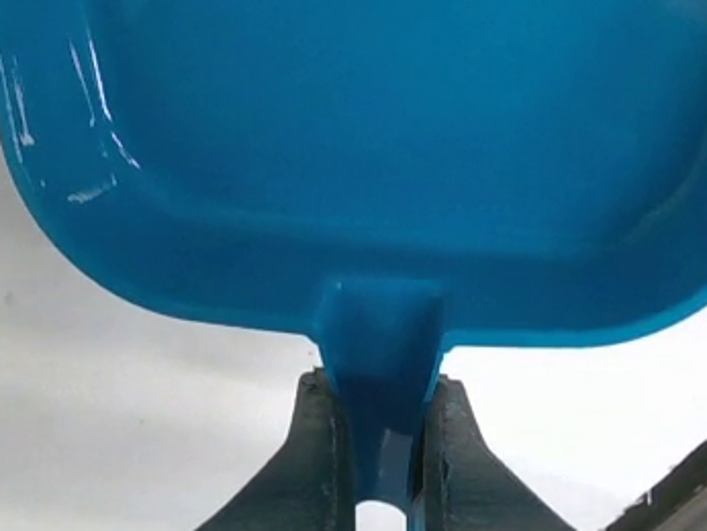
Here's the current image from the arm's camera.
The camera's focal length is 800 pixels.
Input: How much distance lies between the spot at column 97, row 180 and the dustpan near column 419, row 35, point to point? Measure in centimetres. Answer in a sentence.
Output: The dustpan near column 419, row 35 lies at a distance from the spot at column 97, row 180 of about 5.8 cm.
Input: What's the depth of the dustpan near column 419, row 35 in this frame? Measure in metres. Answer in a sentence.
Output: The z-distance from the camera to the dustpan near column 419, row 35 is 0.131 m.
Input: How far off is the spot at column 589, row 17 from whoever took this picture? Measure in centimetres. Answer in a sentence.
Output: Looking through the camera, the spot at column 589, row 17 is about 12.8 cm away.
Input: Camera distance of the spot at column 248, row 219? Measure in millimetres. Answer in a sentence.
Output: The spot at column 248, row 219 sits 139 mm from the camera.
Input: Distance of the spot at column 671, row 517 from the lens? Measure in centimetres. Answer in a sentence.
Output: From the viewpoint of this photo, the spot at column 671, row 517 is 30.4 cm away.
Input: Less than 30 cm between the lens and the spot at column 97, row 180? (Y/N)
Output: Y
